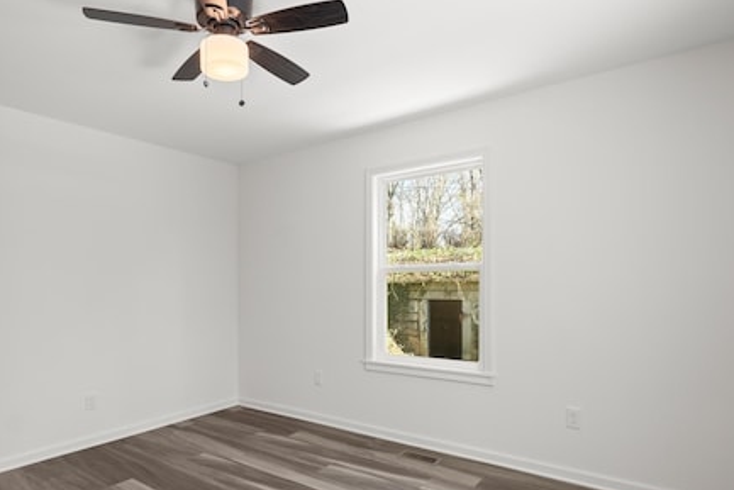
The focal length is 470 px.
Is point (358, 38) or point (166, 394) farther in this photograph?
point (166, 394)

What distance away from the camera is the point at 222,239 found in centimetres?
464

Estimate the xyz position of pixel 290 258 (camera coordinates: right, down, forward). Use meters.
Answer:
(-0.74, 0.14, 4.37)

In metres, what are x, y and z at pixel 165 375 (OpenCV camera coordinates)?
(-1.82, 1.18, 3.99)

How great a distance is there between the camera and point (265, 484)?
9.13 feet

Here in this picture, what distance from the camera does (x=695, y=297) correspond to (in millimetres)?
2685

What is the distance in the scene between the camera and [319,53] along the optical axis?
259 centimetres

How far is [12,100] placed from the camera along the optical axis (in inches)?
118

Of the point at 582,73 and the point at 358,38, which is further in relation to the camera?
the point at 582,73

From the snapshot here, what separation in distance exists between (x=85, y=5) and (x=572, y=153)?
279 cm

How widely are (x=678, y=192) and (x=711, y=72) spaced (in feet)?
2.10

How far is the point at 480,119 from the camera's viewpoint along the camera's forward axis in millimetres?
3438

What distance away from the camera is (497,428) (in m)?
3.23

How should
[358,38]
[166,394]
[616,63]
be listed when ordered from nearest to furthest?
1. [358,38]
2. [616,63]
3. [166,394]

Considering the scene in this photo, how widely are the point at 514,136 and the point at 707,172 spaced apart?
1.07m

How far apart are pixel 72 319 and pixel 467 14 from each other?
3.36 meters

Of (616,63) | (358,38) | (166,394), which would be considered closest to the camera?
(358,38)

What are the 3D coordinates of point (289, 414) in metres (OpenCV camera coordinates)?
(-0.74, 1.59, 4.24)

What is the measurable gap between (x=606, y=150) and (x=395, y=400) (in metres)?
2.26

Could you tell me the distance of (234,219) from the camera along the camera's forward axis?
479 cm

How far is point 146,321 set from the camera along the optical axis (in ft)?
12.7

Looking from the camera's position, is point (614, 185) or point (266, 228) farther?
point (266, 228)

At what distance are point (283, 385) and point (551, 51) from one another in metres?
3.38
